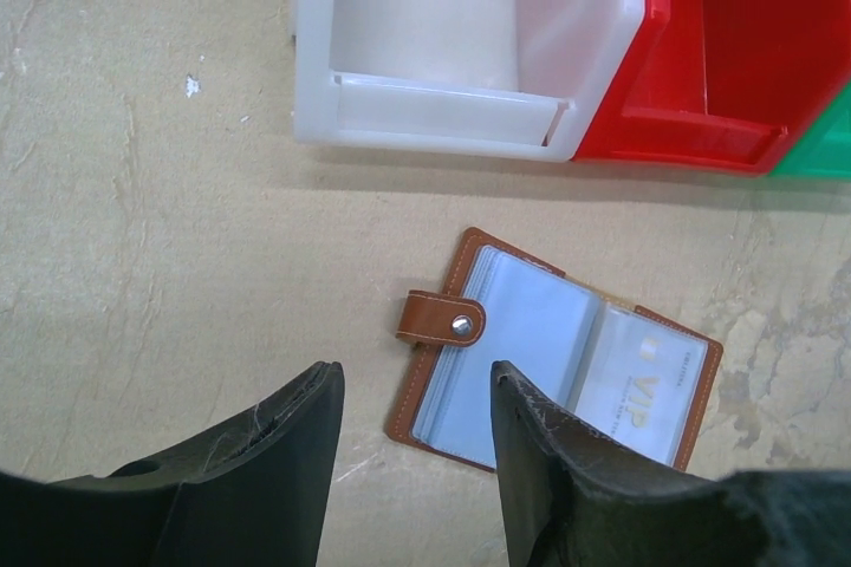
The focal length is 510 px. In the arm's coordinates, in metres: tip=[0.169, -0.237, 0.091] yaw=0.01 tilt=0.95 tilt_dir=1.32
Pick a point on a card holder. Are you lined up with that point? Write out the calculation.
Card holder: pixel (547, 354)
Where the gripper would land if lowered straight down: (360, 356)
Error right in the image ≈ 0.086 m
Error up in the image ≈ 0.000 m
Image right, in the arm's axes = (cos(yaw), sin(yaw)) = (cos(0.01), sin(0.01)) = (1.000, 0.010)
Image up, in the arm's axes = (-sin(yaw), cos(yaw)) = (-0.010, 1.000)
Move = error right · image right + error up · image up = 0.086 · (1.000, 0.010) + 0.000 · (-0.010, 1.000) = (0.086, 0.001) m
Target = tip + move = (0.169, -0.237) + (0.086, 0.001) = (0.255, -0.236) m
Distance to move = √(0.086² + 0.001²) = 0.086 m
Lined up (within 0.02 m)? 0.086 ≥ 0.02, so no
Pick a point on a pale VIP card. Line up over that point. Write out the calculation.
Pale VIP card: pixel (641, 384)
Where the gripper would land if lowered straight down: (360, 356)
Error right in the image ≈ 0.139 m
Error up in the image ≈ -0.015 m
Image right, in the arm's axes = (cos(yaw), sin(yaw)) = (cos(0.01), sin(0.01)) = (1.000, 0.010)
Image up, in the arm's axes = (-sin(yaw), cos(yaw)) = (-0.010, 1.000)
Move = error right · image right + error up · image up = 0.139 · (1.000, 0.010) + (-0.015) · (-0.010, 1.000) = (0.139, -0.014) m
Target = tip + move = (0.169, -0.237) + (0.139, -0.014) = (0.308, -0.251) m
Distance to move = √(0.139² + (-0.014)²) = 0.140 m
Lined up before the move (within 0.02 m)? 0.140 ≥ 0.02, so no
